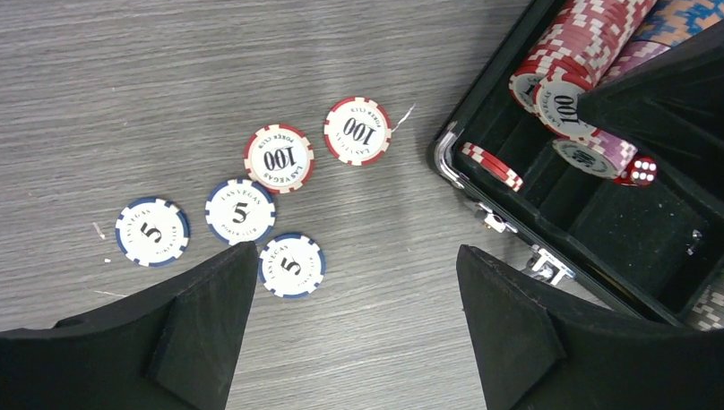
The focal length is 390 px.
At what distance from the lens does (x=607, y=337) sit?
0.197ft

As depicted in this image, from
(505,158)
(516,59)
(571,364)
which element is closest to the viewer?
(571,364)

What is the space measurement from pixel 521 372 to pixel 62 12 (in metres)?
0.269

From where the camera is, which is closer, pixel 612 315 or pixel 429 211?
pixel 612 315

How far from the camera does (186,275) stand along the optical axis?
10.8 cm

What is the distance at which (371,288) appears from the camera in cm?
24.5

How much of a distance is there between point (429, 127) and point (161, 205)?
164mm

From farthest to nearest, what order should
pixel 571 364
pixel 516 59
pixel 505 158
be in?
pixel 505 158 → pixel 516 59 → pixel 571 364

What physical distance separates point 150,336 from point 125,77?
0.623ft

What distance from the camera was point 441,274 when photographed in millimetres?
250

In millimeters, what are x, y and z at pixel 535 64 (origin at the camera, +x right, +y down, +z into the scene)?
(91, -74, 202)

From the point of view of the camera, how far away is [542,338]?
0.080 meters

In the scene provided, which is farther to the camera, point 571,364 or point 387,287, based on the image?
point 387,287

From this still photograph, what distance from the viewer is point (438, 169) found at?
21.8 centimetres

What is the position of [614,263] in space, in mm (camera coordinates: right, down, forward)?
(168, 39, 256)

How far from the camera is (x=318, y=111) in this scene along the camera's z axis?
0.228 meters

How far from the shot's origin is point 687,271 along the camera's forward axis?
0.846ft

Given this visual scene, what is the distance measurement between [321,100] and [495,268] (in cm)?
15.3

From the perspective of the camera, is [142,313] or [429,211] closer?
[142,313]

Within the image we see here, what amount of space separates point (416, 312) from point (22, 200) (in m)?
0.238

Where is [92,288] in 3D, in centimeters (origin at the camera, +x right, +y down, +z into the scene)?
(-15.6, 4.9, 22.3)

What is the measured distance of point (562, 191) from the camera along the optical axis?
0.791 feet

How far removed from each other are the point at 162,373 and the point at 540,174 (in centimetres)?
22.8
